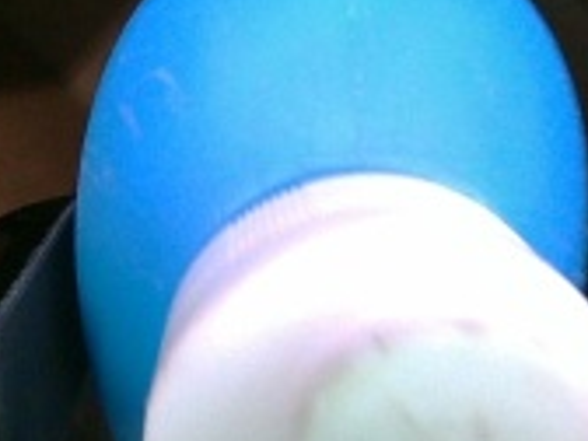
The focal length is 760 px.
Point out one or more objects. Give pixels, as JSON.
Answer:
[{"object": "blue bottle", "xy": [341, 148]}]

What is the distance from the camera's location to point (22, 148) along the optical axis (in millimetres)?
169

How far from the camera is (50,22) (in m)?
0.218

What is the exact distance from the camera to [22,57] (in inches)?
8.46

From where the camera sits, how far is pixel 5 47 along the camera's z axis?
21.0 cm
